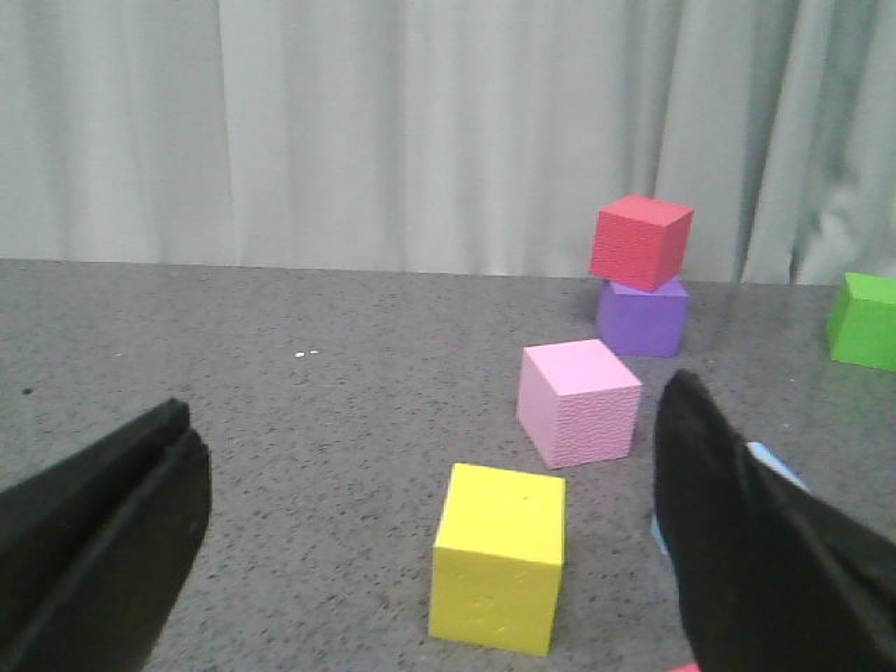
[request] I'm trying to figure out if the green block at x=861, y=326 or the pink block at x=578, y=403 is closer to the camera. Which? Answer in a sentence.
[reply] The pink block is in front.
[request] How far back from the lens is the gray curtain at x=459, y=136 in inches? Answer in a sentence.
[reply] It's about 27.4 inches away.
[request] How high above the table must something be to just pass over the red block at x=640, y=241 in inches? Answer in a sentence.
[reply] It reaches 4.8 inches.
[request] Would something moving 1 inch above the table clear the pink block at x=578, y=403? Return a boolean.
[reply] False
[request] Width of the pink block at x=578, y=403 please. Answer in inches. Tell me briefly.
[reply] 3.5 inches
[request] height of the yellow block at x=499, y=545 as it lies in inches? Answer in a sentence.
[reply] It's 2.4 inches tall.
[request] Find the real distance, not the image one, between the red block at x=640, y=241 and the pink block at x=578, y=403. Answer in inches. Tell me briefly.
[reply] Straight line: 7.4 inches.
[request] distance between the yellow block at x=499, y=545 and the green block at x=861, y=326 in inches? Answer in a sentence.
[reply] It's about 17.2 inches.
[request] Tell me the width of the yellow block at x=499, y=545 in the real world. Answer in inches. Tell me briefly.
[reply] roughly 2.3 inches
